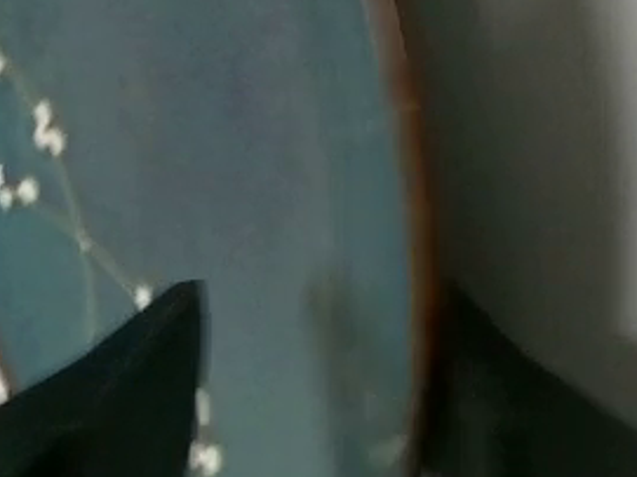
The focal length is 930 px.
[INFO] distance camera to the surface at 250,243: 7 inches
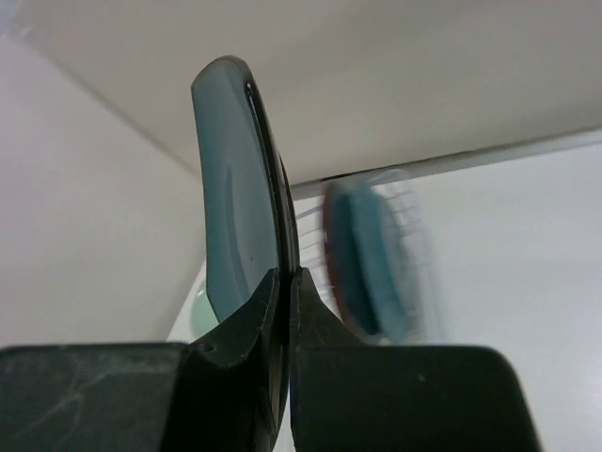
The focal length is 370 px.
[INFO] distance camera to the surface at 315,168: 31 inches
